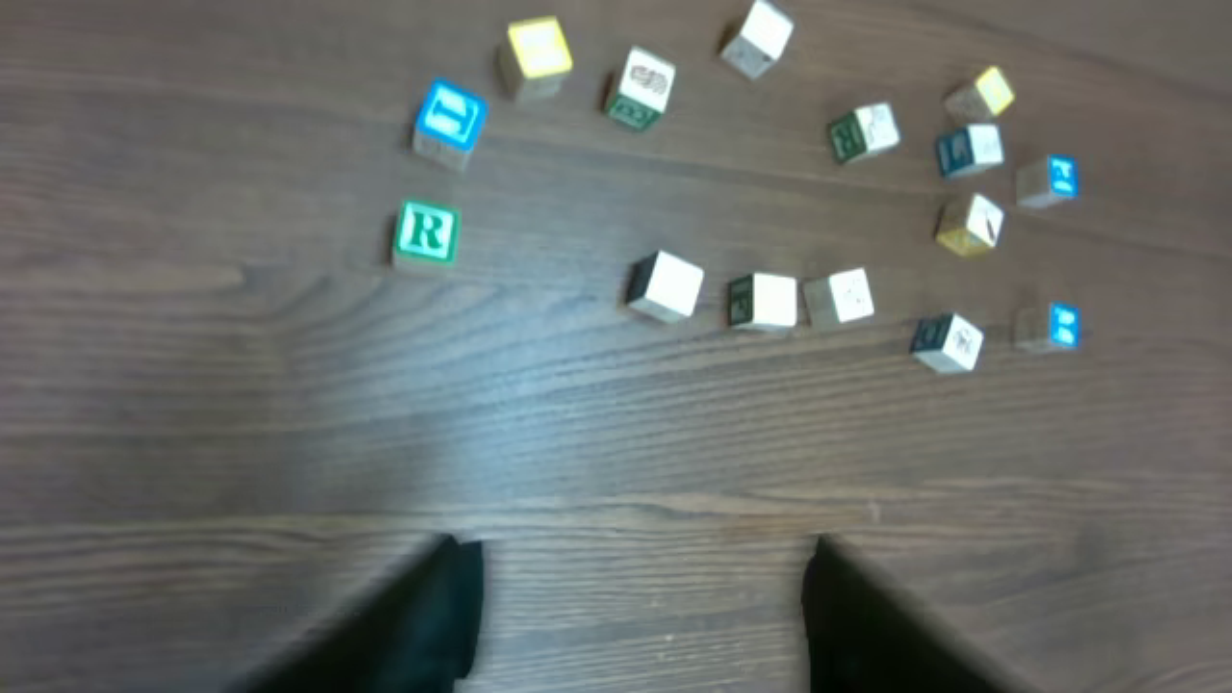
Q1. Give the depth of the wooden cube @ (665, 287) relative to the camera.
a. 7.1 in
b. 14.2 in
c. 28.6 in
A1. b.

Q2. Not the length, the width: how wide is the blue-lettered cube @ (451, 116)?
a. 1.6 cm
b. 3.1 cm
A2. b.

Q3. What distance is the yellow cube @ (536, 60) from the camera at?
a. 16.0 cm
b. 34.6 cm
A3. b.

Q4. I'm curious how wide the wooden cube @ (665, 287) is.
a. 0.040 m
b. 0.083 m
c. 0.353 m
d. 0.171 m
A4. a.

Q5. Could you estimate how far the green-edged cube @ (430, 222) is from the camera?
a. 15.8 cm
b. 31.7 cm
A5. b.

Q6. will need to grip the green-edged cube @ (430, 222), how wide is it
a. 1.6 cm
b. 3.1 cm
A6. b.

